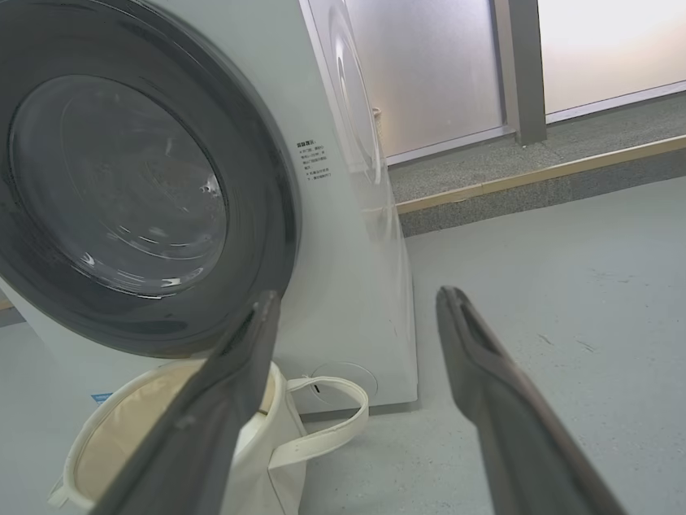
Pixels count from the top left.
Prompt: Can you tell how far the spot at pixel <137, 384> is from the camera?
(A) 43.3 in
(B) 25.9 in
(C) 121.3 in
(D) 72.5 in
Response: B

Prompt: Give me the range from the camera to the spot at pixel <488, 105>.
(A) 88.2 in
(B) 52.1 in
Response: B

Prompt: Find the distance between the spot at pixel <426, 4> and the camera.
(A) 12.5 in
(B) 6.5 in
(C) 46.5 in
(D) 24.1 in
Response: C

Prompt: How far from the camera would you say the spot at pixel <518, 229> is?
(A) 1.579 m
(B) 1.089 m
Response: B

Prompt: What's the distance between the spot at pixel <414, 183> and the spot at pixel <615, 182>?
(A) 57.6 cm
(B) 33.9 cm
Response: A

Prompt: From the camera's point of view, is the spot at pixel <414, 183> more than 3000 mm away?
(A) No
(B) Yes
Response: A

